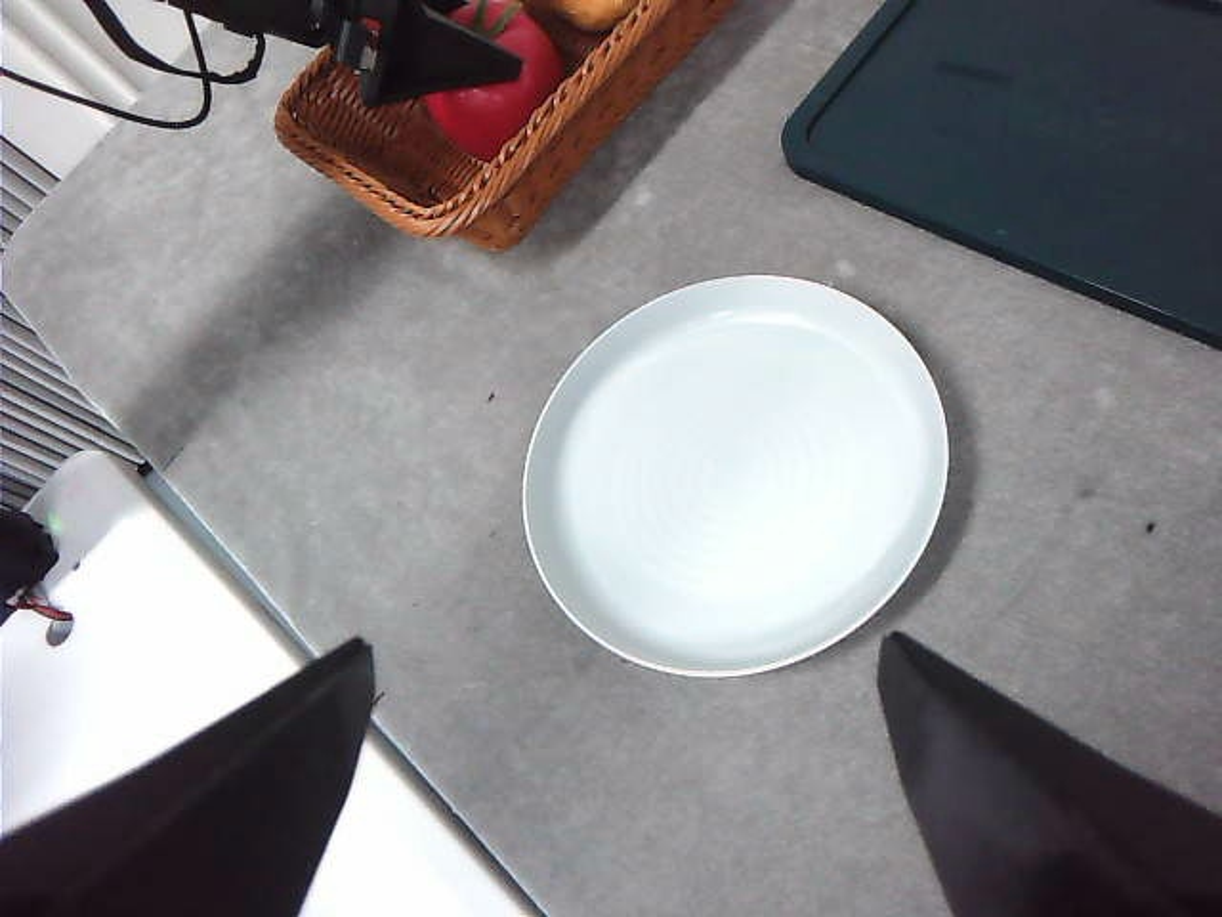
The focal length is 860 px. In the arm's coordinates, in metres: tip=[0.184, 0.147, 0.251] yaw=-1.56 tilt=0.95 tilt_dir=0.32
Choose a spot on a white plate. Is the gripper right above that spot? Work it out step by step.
White plate: pixel (736, 478)
Where the gripper would land: (867, 834)
Error right in the image: about -0.035 m
Error up in the image: about 0.143 m
Image right, in the arm's axes = (cos(yaw), sin(yaw)) = (cos(-1.56), sin(-1.56)) = (0.011, -1.000)
Image up, in the arm's axes = (-sin(yaw), cos(yaw)) = (1.000, 0.011)
Move = error right * image right + error up * image up = -0.035 * (0.011, -1.000) + 0.143 * (1.000, 0.011) = (0.143, 0.037) m
Goal = tip + move = (0.184, 0.147) + (0.143, 0.037) = (0.327, 0.184) m
Distance to move = sqrt(0.143^2 + 0.037^2) = 0.148 m
Lined up (within 0.02 m)? 0.148 >= 0.02, so no
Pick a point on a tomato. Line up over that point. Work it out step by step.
Tomato: pixel (485, 107)
Where the gripper would land: (867, 834)
Error right in the image: about -0.145 m
Error up in the image: about 0.358 m
Image right, in the arm's axes = (cos(yaw), sin(yaw)) = (cos(-1.56), sin(-1.56)) = (0.011, -1.000)
Image up, in the arm's axes = (-sin(yaw), cos(yaw)) = (1.000, 0.011)
Move = error right * image right + error up * image up = -0.145 * (0.011, -1.000) + 0.358 * (1.000, 0.011) = (0.356, 0.149) m
Goal = tip + move = (0.184, 0.147) + (0.356, 0.149) = (0.540, 0.296) m
Distance to move = sqrt(0.356^2 + 0.149^2) = 0.386 m
Lined up to begin with (within 0.02 m)? 0.386 >= 0.02, so no
